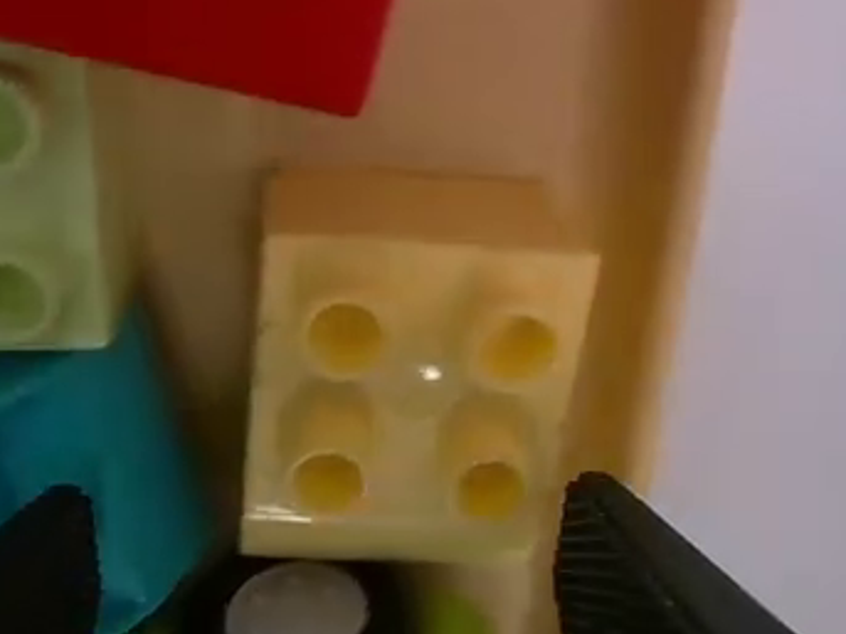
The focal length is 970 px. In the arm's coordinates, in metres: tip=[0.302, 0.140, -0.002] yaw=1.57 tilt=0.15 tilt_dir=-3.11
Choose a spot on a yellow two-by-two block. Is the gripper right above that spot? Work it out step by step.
Yellow two-by-two block: at (420, 368)
Where the gripper would land: (332, 508)
Error right in the picture ≈ 0.009 m
Error up in the picture ≈ 0.016 m
Picture right, in the arm's axes = (cos(yaw), sin(yaw)) = (cos(1.57), sin(1.57)) = (0.001, 1.000)
Picture up, in the arm's axes = (-sin(yaw), cos(yaw)) = (-1.000, 0.001)
Move = error right × picture right + error up × picture up = 0.009 × (0.001, 1.000) + 0.016 × (-1.000, 0.001) = (-0.016, 0.009) m
New position = tip + move = (0.302, 0.140) + (-0.016, 0.009) = (0.286, 0.149) m
Length of the move = √((-0.016)² + 0.009²) = 0.018 m
Lined up (within 0.02 m)? 0.018 < 0.02, so yes
